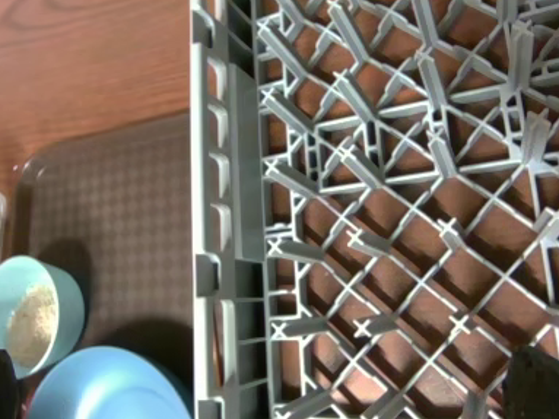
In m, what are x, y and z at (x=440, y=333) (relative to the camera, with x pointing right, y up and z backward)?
(0.113, -0.088, -0.337)

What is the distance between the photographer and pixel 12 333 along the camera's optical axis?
0.49m

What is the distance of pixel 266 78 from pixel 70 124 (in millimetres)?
258

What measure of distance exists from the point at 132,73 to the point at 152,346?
11.45 inches

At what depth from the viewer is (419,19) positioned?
0.33 meters

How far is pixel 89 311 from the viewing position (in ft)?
1.57

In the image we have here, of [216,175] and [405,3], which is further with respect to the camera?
[405,3]

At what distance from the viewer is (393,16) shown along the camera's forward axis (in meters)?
0.38

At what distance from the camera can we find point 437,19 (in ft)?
1.22

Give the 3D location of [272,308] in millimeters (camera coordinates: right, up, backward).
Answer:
(-6, -80, -382)

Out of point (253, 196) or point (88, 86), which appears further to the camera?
point (88, 86)

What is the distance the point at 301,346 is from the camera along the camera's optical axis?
367 millimetres

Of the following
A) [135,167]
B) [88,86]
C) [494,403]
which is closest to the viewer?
[494,403]

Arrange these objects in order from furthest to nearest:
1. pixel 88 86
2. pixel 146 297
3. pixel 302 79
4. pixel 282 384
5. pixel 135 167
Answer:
1. pixel 88 86
2. pixel 135 167
3. pixel 146 297
4. pixel 302 79
5. pixel 282 384

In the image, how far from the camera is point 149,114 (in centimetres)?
49.4

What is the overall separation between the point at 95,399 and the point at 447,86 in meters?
0.42

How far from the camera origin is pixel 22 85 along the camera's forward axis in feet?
1.95

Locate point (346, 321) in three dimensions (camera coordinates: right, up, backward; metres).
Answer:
(0.051, -0.086, -0.364)

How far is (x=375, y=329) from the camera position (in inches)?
11.59

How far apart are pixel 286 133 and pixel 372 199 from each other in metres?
0.10

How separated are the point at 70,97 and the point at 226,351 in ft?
1.25

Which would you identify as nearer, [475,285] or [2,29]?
[475,285]

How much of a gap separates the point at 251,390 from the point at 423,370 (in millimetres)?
126
